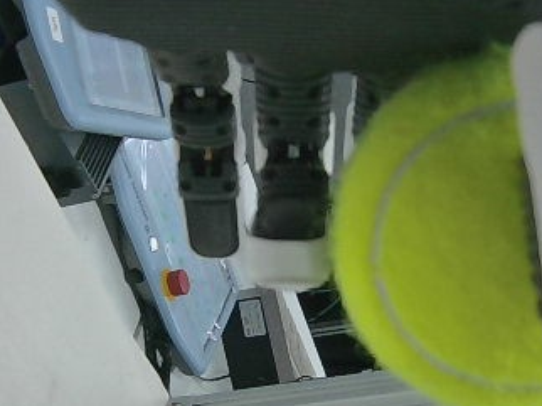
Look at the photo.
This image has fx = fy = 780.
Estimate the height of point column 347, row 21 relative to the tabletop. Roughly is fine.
It's 288mm up.
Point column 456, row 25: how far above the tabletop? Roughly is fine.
Its height is 300mm.
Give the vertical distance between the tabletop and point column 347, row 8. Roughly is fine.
Its height is 288mm.
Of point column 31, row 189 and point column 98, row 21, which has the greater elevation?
It's point column 98, row 21.
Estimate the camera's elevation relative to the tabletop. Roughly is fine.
The camera is at 299mm.
